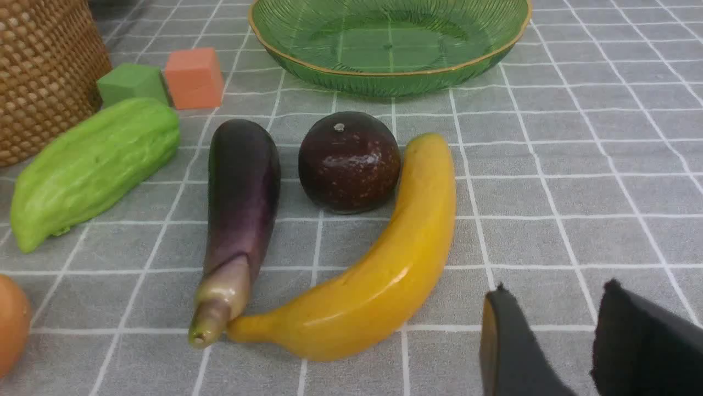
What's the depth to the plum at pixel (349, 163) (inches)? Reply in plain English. The plum at pixel (349, 163) appears at a camera distance of 11.7 in.
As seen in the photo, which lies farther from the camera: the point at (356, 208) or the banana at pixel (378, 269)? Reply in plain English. Comparing the point at (356, 208) with the banana at pixel (378, 269), the object at greater depth is the point at (356, 208).
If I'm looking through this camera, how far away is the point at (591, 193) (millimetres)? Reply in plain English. From the lens, the point at (591, 193) is about 336 mm away.
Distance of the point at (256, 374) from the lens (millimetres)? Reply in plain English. Relative to the camera, the point at (256, 374) sits at a depth of 247 mm.
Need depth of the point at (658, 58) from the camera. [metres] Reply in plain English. The range from the camera to the point at (658, 58) is 0.462 m.
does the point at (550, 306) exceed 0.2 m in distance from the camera yes
